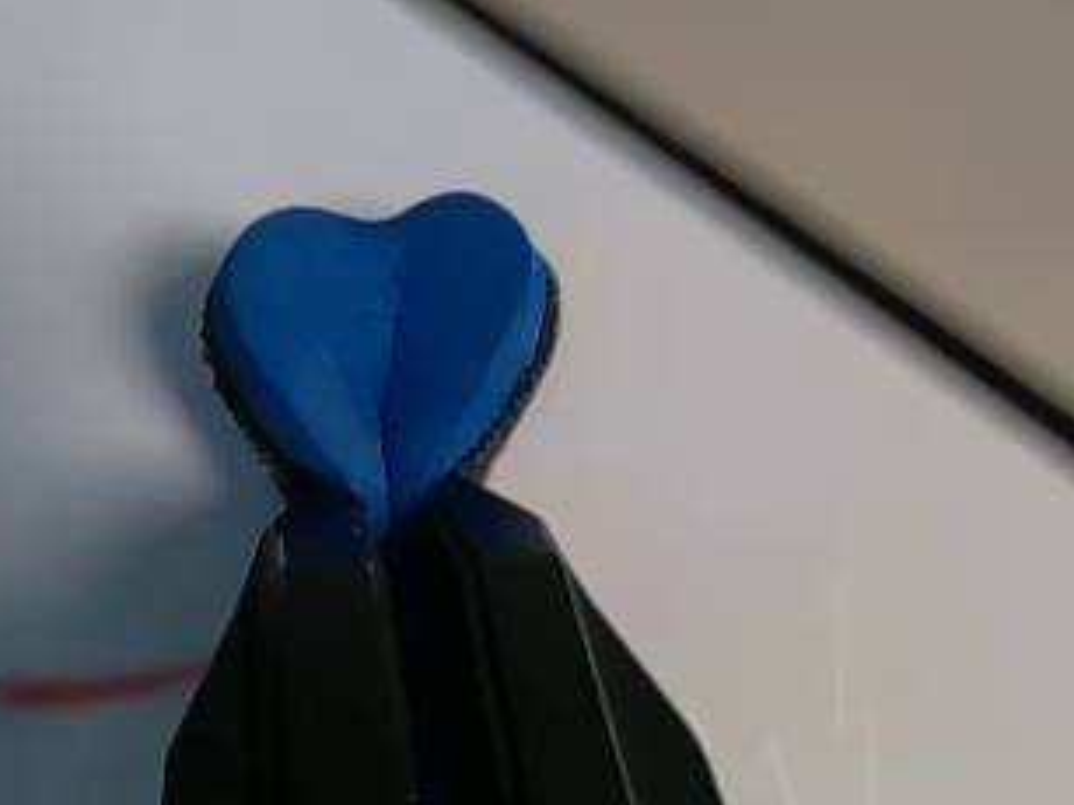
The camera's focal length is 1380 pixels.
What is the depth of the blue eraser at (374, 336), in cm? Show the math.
Actual span ≈ 3.9 cm
Edges: (245, 428), (526, 231)
Span in the image = √((526 - 245)² + (428 - 231)²) = 343 px
Depth = focal length × actual span / span in the image = 1380 × 3.9 / 343 = 15.7 cm
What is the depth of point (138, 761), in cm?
17.4
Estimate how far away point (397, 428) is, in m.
0.14
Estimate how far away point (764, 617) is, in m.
0.17
